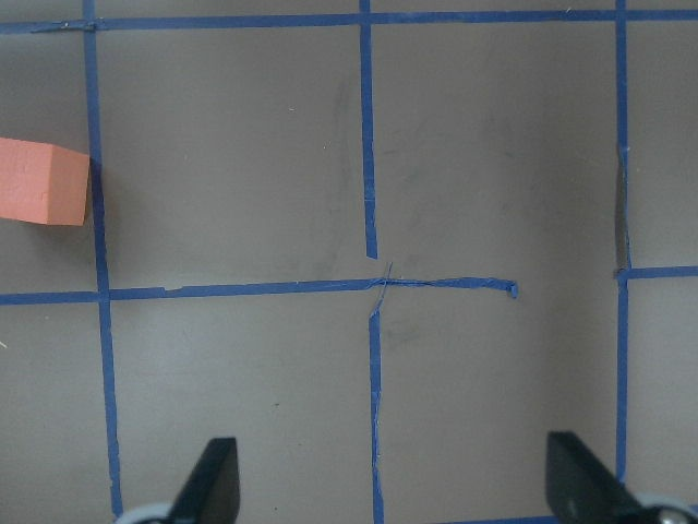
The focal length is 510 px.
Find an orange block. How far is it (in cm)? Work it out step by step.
Position in the image: (41, 175)
Edges: (38, 222), (45, 145)
Span in pixels = sqrt((45 - 38)**2 + (222 - 145)**2) = 77 px
Physical span ~ 6.0 cm
Distance = focal length * physical span / span in pixels = 510 * 6.0 / 77 = 39.7 cm
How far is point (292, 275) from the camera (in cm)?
46.6
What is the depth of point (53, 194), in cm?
40.1
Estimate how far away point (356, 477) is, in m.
0.485
